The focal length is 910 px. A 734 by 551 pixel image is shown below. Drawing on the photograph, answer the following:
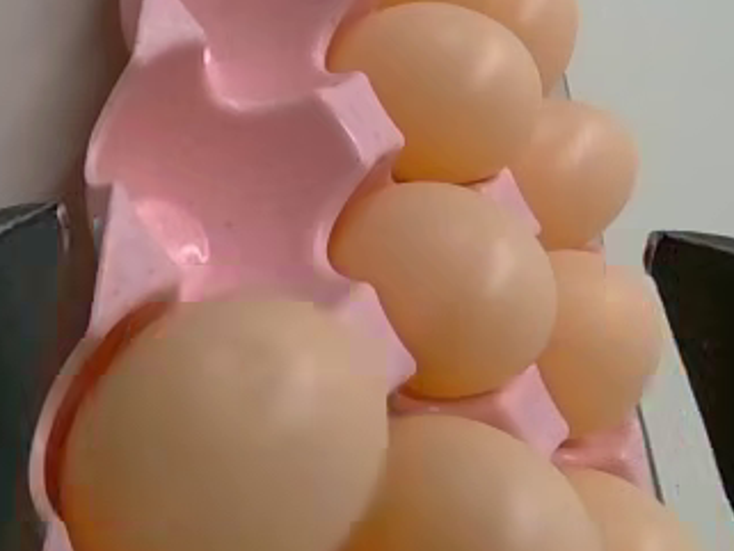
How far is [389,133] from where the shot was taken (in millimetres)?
179

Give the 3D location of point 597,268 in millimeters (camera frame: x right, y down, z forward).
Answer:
(49, -2, 197)

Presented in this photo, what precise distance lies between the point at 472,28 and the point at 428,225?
2.06 inches

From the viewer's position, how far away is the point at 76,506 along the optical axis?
11.4cm

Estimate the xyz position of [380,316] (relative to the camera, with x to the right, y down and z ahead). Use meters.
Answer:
(0.002, 0.007, 0.155)

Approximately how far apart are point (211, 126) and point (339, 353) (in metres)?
0.054

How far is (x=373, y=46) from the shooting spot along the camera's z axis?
189 mm

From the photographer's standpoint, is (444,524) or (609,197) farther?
(609,197)

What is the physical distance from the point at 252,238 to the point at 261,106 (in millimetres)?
25

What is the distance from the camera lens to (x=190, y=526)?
0.367 feet

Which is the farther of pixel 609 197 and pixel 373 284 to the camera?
pixel 609 197

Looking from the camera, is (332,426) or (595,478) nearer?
(332,426)

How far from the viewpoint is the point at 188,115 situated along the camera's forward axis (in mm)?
153

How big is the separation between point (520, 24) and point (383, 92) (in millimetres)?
70

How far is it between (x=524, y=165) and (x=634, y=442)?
0.066 meters

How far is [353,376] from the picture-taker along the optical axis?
12.7 centimetres

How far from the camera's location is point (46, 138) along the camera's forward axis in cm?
16.1

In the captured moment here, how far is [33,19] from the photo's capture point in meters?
0.168

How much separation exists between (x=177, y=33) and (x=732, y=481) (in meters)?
0.103

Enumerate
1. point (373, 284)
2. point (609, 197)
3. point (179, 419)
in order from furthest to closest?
point (609, 197)
point (373, 284)
point (179, 419)

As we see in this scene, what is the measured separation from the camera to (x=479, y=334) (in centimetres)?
16.4

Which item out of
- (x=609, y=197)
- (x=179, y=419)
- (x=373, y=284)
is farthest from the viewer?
(x=609, y=197)

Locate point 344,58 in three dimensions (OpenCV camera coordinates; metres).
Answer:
(-0.005, -0.046, 0.188)
